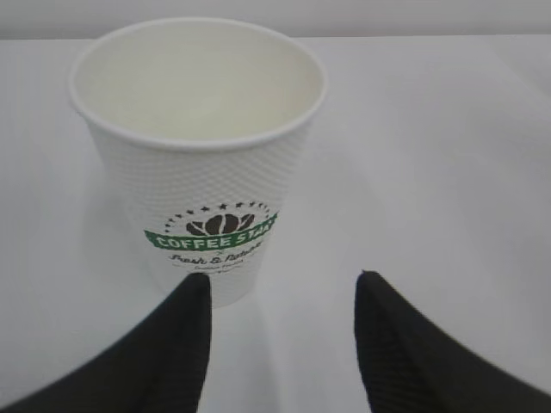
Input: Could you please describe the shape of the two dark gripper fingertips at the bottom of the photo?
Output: Tapered, with narrow rounded tips
Input: Need to know the nearer one: the paper cup located at [199, 155] or the spot at [423, 73].
Output: the paper cup located at [199, 155]
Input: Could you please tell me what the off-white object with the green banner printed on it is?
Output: A coffee cup
Input: how much behind the spot at [23, 273] is the spot at [60, 44]
Output: about 171 millimetres
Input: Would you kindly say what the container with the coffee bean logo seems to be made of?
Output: It seems to be made of paper.
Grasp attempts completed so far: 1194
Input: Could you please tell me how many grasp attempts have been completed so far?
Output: So far, 1194 grasp attempts have been completed.
